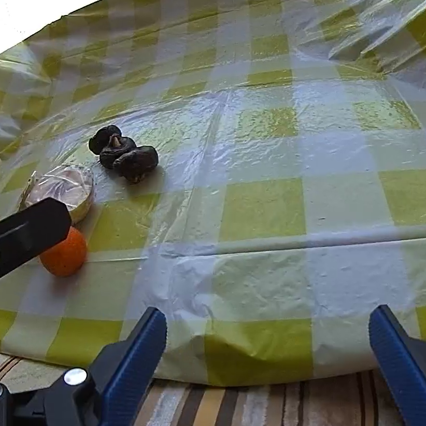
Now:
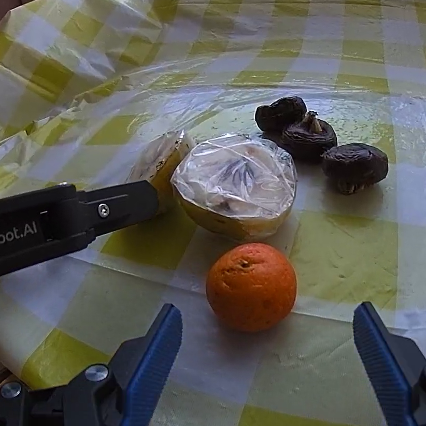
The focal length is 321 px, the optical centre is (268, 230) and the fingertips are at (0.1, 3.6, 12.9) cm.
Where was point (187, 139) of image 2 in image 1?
[35, 177]
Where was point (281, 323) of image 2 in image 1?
[81, 269]
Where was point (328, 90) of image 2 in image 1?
[153, 107]
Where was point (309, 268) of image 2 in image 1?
[102, 234]
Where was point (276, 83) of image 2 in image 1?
[120, 113]
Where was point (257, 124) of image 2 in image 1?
[92, 151]
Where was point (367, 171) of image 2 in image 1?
[133, 165]
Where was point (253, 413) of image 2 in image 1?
[65, 321]
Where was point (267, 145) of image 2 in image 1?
[78, 166]
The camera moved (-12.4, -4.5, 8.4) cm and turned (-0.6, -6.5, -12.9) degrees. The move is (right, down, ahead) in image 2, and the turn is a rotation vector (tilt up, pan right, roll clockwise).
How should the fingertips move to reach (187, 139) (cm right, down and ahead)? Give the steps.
In image 1: (35, 177)
Lens distortion: too large to triangulate
Depth: about 17.5 cm
Right of the camera: about -4.6 cm
Down from the camera: about -5.2 cm
Offset = (right, down, depth) - fingertips = (-4.6, -5.2, 17.5) - (0.1, 3.6, 12.9) = (-4.7, -8.8, 4.6) cm
Would the fingertips close on that exact spot? no
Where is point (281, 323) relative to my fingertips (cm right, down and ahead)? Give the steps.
In image 1: (81, 269)
Lens distortion: too large to triangulate
Depth: about 14.2 cm
Right of the camera: about 0.6 cm
Down from the camera: about 4.3 cm
Offset = (right, down, depth) - fingertips = (0.6, 4.3, 14.2) - (0.1, 3.6, 12.9) = (0.5, 0.7, 1.3) cm
Would the fingertips close on that exact spot? maybe
